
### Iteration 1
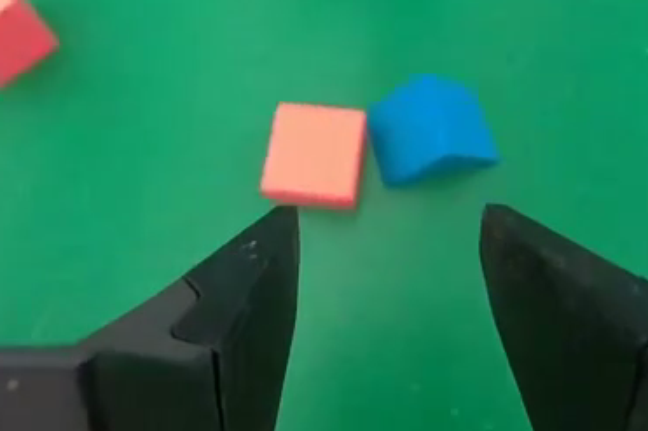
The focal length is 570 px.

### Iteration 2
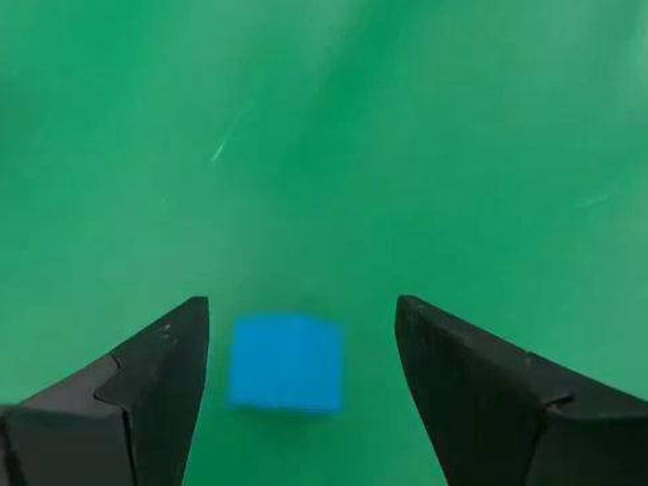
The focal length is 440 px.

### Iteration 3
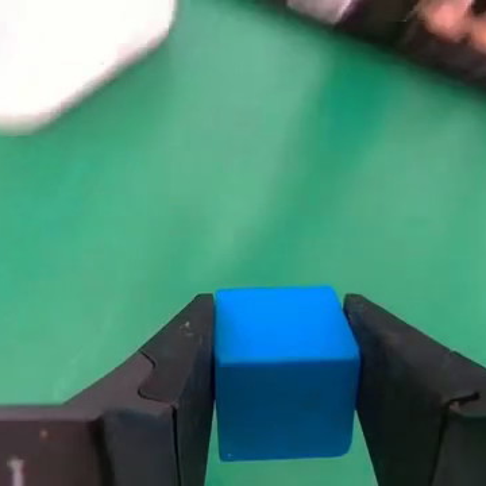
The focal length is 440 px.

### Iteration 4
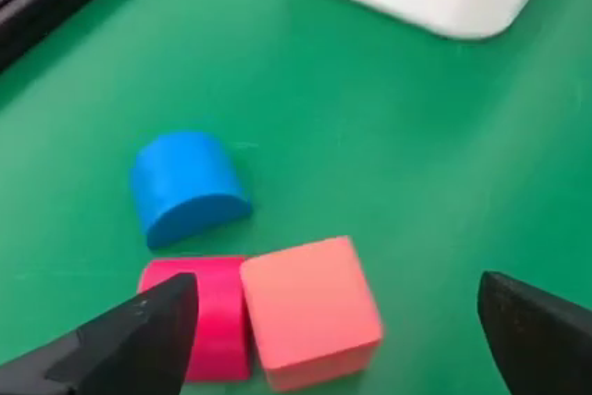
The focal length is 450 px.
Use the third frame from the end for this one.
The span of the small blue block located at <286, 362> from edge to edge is four centimetres.
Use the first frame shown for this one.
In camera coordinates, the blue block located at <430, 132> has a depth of eighteen centimetres.
